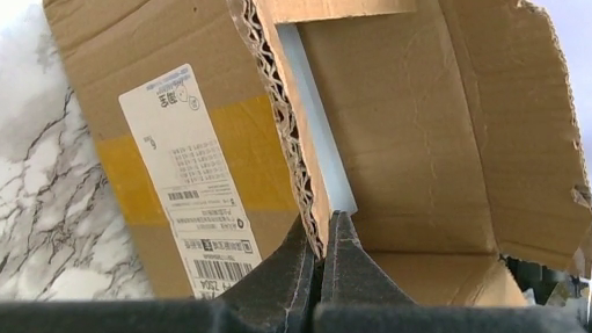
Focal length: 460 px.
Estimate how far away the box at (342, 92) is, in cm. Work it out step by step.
Actual size: about 28.2 cm
Opposite edges: (75, 92), (570, 92)
Apparent size = 570 - 75 = 495 px
Depth = focal length * actual size / apparent size = 460 * 28.2 / 495 = 26.2 cm
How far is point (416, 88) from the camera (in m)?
0.309
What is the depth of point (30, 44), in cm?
27.1
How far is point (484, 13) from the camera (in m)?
0.269
